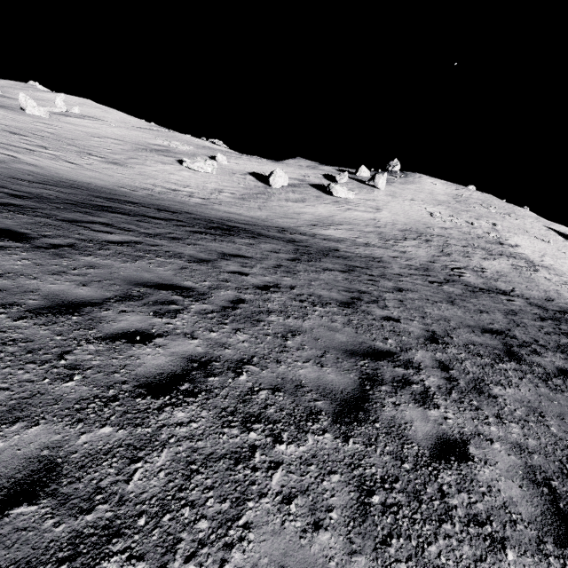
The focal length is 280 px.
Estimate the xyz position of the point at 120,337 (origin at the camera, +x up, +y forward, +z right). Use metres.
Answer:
(-0.69, 3.66, -2.11)

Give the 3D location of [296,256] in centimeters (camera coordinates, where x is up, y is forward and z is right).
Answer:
(113, 1183, 54)

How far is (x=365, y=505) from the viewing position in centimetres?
237

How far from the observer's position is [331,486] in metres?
2.45

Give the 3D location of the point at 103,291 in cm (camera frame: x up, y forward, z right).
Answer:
(-13, 472, -300)

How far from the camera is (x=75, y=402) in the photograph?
102 inches

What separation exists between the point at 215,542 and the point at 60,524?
0.96 m

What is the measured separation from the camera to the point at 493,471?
10.2ft

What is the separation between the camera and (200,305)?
515 cm

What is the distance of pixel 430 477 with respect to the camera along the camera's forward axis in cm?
281

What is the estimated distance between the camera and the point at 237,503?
2.12m

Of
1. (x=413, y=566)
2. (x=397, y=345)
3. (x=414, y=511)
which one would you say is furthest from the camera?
(x=397, y=345)

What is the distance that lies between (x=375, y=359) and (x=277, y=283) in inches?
139

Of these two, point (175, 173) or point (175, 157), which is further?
point (175, 157)

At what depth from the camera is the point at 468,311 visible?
394 inches

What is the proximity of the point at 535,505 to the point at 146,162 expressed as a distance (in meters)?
35.9

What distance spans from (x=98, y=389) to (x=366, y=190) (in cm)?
4366

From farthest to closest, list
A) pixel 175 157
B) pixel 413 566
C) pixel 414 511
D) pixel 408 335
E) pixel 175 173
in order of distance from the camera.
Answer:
pixel 175 157, pixel 175 173, pixel 408 335, pixel 414 511, pixel 413 566

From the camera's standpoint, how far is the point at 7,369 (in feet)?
8.98

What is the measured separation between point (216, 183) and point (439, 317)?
2767cm

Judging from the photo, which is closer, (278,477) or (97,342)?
(278,477)

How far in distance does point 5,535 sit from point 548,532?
4176 mm
